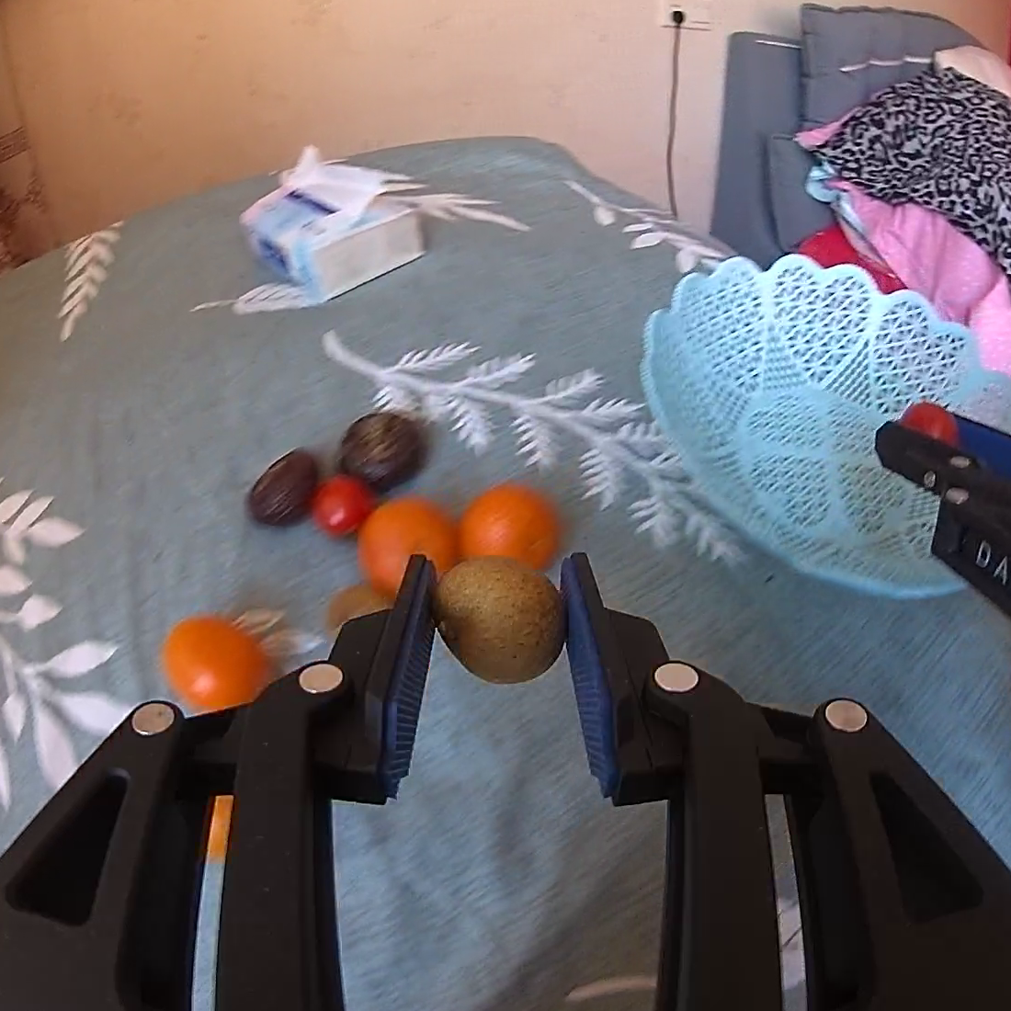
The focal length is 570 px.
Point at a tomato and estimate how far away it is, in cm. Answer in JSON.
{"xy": [343, 502], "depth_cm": 23.3}
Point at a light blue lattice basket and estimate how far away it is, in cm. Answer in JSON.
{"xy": [771, 378], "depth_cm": 29.8}
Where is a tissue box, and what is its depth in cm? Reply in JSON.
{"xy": [327, 249], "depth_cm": 35.8}
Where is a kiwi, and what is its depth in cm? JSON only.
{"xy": [501, 618], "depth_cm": 10.2}
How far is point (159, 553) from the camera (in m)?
0.233
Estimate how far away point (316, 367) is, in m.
0.326
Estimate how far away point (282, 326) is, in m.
0.356
